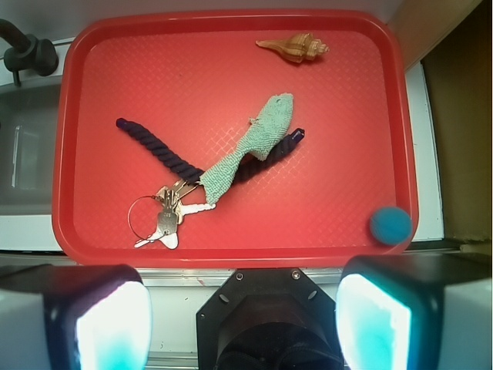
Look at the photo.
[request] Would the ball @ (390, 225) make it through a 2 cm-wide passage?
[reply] No
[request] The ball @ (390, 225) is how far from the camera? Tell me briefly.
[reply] Close to 25.9 cm.
